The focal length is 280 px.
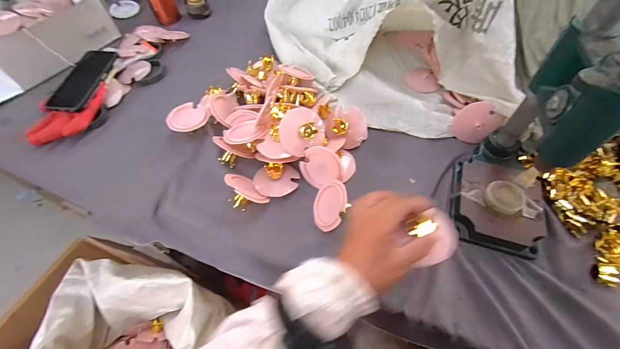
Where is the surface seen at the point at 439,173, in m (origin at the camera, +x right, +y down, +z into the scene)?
(0.218, -0.001, 0.468)

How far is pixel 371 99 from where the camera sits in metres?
0.559

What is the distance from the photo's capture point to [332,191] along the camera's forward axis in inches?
16.32

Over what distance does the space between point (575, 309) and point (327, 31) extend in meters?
0.708

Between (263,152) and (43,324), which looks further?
(43,324)

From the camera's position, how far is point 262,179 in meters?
0.466

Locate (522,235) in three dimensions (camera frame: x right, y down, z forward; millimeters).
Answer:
(293, 85, 384)

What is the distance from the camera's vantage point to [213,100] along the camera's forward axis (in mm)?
515

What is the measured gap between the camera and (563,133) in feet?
0.995

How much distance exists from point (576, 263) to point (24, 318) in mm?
1147

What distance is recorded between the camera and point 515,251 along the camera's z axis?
1.292 ft

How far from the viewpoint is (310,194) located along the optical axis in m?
0.456

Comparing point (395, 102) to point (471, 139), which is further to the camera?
point (395, 102)

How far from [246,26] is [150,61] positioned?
28.4cm

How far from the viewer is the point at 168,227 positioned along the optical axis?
0.463 meters

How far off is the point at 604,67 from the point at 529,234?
0.228 m

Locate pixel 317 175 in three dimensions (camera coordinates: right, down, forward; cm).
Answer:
(1.2, 0.2, 45.8)

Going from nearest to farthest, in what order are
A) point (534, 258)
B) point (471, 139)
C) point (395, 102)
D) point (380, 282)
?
point (380, 282)
point (534, 258)
point (471, 139)
point (395, 102)

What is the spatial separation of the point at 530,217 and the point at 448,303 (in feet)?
0.560

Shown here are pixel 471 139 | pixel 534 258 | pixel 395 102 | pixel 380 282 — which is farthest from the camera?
pixel 395 102

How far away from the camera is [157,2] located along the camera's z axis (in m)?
0.734

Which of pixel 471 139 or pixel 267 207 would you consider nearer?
pixel 267 207

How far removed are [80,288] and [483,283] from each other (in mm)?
780
